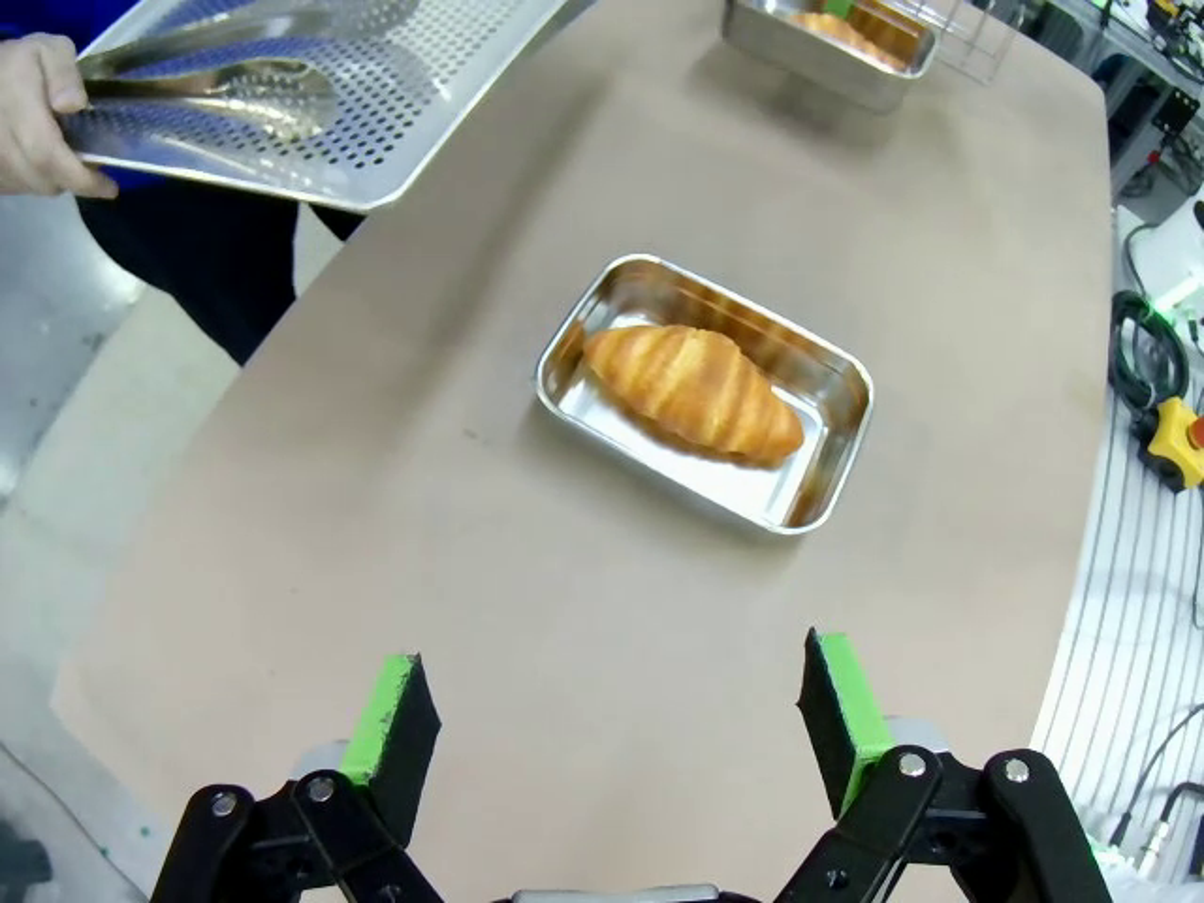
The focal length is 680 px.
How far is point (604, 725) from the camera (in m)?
0.37
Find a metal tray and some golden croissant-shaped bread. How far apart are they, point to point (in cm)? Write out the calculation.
Metal tray: pixel (821, 380), depth ≈ 41.8 cm
Golden croissant-shaped bread: pixel (683, 377), depth ≈ 40.3 cm
Offset in the image plane ≈ 9.0 cm
Depth offset = 41.8 - 40.3 = 1.5 cm
Total distance = √(offset in the image plane² + depth offset²) = √(9.0² + 1.5²) = 9.1 cm
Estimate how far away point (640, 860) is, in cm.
33.9
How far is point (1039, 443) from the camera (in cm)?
45.4
